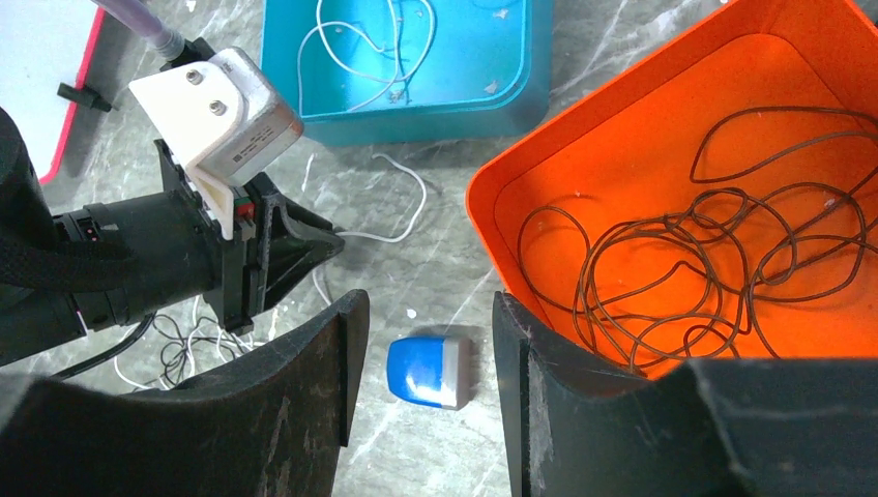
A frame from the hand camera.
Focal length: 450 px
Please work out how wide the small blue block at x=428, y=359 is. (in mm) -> Close to 54 mm.
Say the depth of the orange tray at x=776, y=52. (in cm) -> That's 23.4 cm.
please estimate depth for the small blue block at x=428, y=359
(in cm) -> Around 28.1 cm.
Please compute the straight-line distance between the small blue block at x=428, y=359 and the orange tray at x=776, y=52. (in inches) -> Just about 10.2 in.
